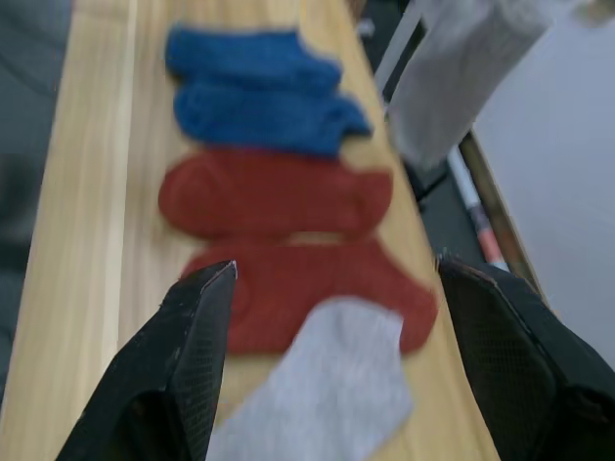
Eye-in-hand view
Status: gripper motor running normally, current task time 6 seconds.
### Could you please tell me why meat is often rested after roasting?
Resting helps the meat keep more of its juices when it is sliced.

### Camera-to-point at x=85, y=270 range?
From the viewpoint of this photo, the point at x=85, y=270 is 247 mm away.

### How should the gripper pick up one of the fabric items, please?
Pinch the fabric gently and lift.

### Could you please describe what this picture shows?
A gripper's dark fingers are over a wooden surface where blue, red and grey sock-like fabric items are laid out, with another grey one raised at the upper right.

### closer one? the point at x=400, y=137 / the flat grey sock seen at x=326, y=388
Looking at the point at x=400, y=137 and the flat grey sock seen at x=326, y=388, what sits nearer the lens is the flat grey sock seen at x=326, y=388.

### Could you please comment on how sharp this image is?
The image is quite blurry overall, though the gripper fingers look somewhat sharper than the rest.

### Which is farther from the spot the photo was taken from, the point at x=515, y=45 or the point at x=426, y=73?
Between the point at x=515, y=45 and the point at x=426, y=73, the greater distance from the camera belongs to the point at x=426, y=73.

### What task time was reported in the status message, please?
6 seconds

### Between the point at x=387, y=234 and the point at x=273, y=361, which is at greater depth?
From the camera's viewpoint, the farther of the point at x=387, y=234 and the point at x=273, y=361 is the point at x=387, y=234.

